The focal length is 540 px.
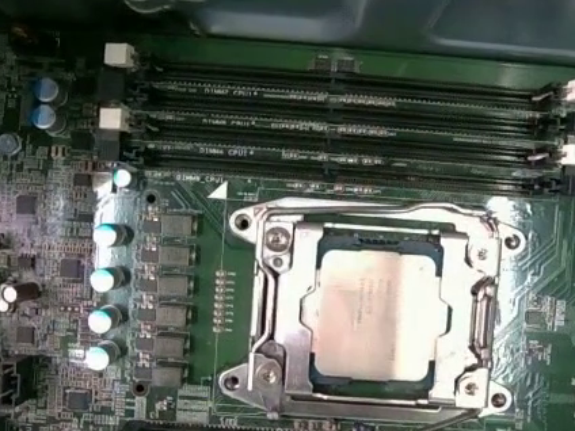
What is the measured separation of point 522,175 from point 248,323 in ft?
0.36

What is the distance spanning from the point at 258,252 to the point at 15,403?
9.5cm

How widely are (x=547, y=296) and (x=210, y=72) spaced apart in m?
0.14

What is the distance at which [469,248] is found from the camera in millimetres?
181

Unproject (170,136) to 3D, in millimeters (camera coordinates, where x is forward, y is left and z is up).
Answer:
(186, 40, 27)

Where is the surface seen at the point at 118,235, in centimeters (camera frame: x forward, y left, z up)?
(18.3, 5.7, -0.7)

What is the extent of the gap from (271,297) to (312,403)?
0.04 m

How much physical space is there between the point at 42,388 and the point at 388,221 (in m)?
0.14

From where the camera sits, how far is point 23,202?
190mm

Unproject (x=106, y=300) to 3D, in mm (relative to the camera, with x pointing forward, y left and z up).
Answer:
(189, 63, -30)

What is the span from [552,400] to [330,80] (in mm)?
138

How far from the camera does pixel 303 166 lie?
0.19 meters

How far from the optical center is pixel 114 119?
172 mm

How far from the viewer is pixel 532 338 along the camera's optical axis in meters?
0.19

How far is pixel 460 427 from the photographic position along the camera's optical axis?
0.603 feet

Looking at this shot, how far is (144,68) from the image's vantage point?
181mm

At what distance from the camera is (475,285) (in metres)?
0.18

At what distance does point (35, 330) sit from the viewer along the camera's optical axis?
0.620 feet
